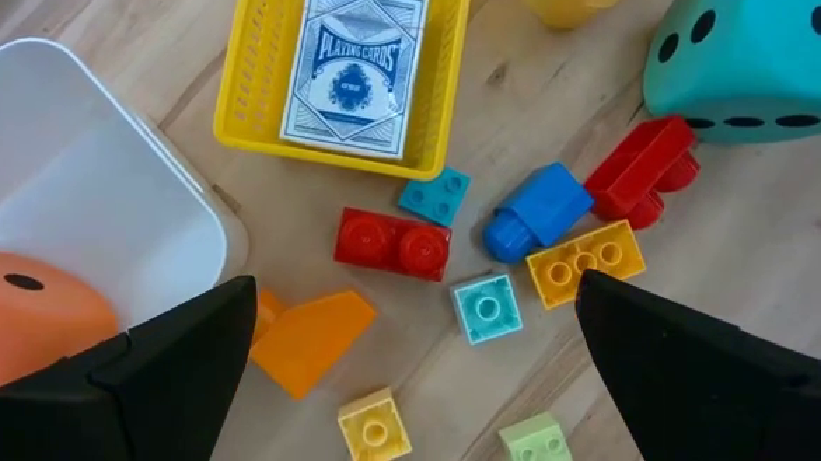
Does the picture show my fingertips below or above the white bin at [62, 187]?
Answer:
below
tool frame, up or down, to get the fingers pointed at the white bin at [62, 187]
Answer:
down
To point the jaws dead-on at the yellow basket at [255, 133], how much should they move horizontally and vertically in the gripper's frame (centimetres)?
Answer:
7.4 to the left, 1.3 up
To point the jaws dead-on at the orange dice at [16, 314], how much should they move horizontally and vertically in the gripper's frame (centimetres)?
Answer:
16.8 to the left, 5.4 down
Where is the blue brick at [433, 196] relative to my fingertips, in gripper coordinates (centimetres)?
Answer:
2.1 to the right, 2.4 down, 14.9 forward
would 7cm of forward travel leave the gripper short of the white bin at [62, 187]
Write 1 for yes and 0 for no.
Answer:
1
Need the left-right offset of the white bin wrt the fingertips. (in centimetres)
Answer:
19.7 to the left
